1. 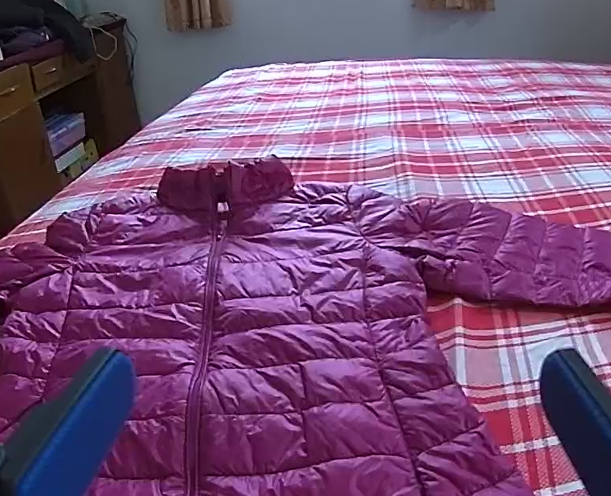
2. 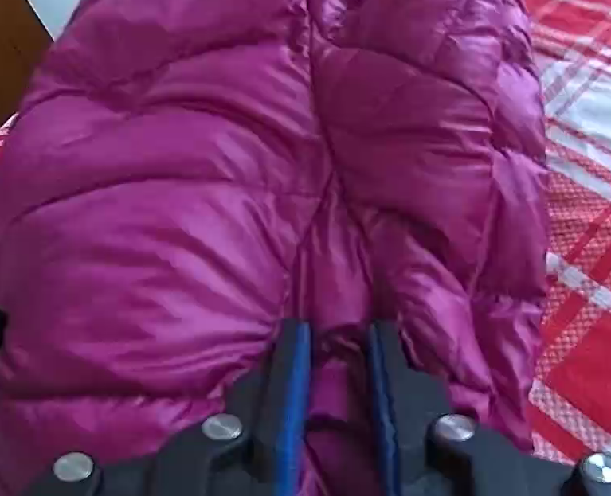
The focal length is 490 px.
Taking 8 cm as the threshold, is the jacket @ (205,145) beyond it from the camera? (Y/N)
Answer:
Y.
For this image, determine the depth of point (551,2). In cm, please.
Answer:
I'd estimate 26.8 cm.
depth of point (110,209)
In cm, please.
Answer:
About 13.6 cm.
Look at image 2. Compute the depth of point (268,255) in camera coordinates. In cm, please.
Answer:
That's 13.0 cm.
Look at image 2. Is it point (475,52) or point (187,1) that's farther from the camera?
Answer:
point (187,1)
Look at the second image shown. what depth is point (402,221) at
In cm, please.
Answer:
12.6 cm from the camera.
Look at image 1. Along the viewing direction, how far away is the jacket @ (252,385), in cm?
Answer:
About 34.4 cm.
